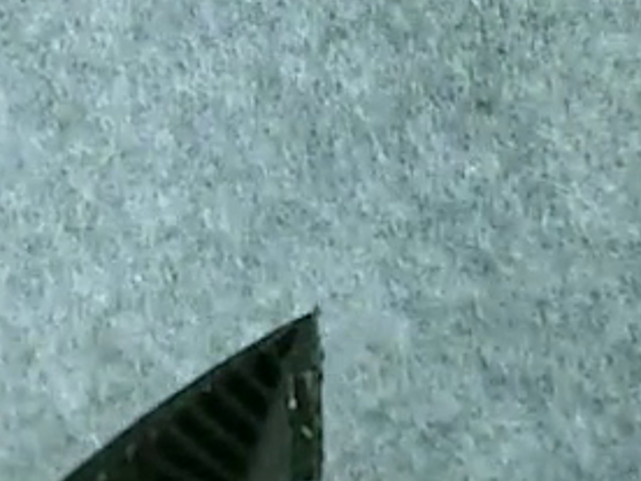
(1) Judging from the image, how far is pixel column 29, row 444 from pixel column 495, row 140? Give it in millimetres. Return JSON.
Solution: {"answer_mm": 90}
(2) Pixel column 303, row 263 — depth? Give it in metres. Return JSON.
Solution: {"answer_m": 0.169}
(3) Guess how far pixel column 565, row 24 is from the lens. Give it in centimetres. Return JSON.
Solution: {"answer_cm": 16.3}
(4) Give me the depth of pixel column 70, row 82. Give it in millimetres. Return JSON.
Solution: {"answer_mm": 180}
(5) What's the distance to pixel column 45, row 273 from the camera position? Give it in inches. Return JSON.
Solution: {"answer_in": 7.0}
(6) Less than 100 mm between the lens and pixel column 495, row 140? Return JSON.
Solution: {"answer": false}
